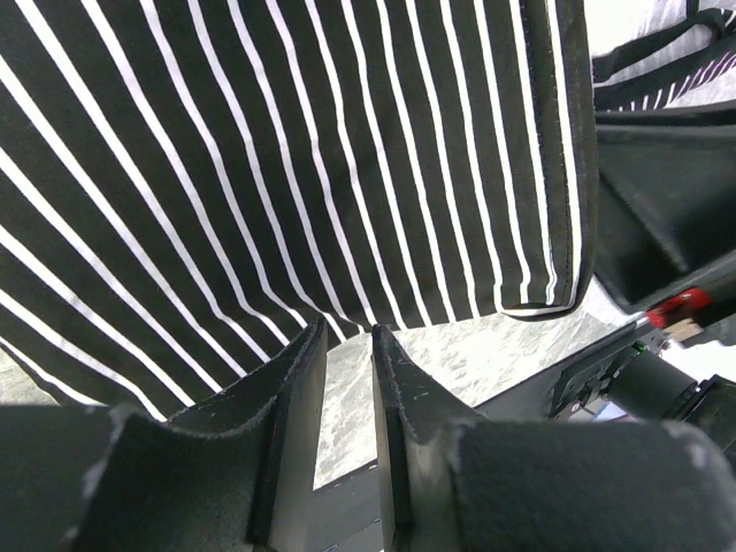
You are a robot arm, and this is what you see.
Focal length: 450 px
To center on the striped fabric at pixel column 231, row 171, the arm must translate left.
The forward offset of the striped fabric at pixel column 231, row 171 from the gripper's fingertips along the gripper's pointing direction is two centimetres.
